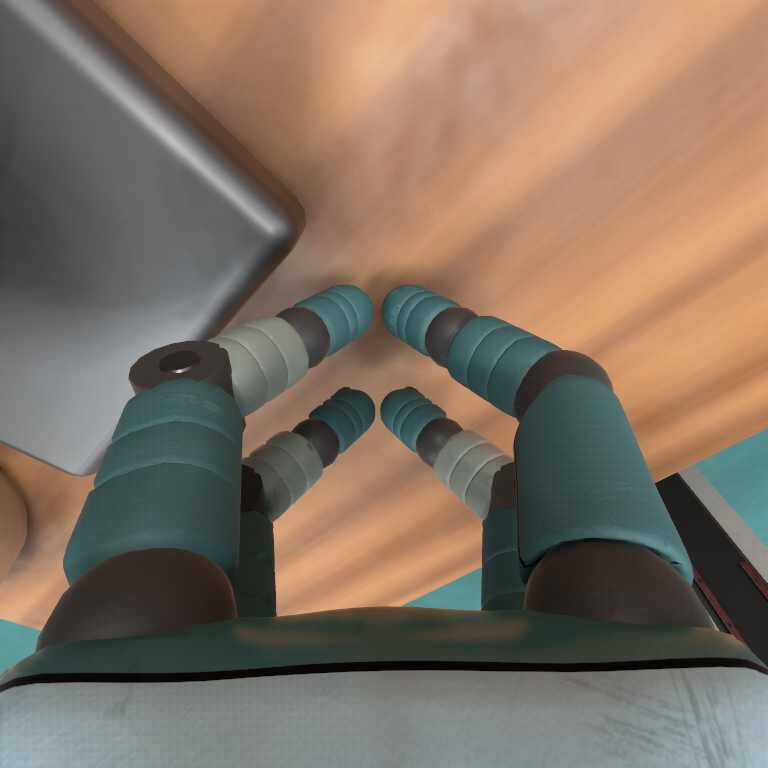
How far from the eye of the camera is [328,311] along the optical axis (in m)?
0.100

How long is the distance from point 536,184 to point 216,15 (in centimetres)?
9.6

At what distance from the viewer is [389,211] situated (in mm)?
125

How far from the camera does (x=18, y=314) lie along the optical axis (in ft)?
0.373

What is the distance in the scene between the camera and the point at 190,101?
0.098 metres

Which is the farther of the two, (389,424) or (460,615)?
(389,424)

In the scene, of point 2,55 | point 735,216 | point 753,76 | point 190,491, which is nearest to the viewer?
point 190,491

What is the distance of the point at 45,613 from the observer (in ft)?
0.894

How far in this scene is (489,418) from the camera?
17.5 cm

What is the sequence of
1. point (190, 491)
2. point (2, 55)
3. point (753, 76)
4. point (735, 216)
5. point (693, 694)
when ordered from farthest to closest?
point (735, 216), point (753, 76), point (2, 55), point (190, 491), point (693, 694)

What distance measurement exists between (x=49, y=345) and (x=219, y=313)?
0.177 feet

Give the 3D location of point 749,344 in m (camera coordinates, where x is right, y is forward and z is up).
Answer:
(0.142, 0.155, 0.015)

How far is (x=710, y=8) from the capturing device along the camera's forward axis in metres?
0.099

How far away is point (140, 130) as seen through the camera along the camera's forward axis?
8.8 centimetres

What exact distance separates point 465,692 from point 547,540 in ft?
0.081

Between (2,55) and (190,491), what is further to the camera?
(2,55)

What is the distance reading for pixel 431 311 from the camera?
10.0cm

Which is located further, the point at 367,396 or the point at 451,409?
the point at 451,409

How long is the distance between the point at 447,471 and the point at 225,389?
64 millimetres

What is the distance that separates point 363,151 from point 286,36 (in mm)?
31

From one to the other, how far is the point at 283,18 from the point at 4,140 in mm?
71

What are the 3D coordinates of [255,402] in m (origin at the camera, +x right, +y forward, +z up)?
(-0.027, 0.084, -0.004)

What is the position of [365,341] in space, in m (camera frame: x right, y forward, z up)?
(-0.007, 0.152, 0.016)
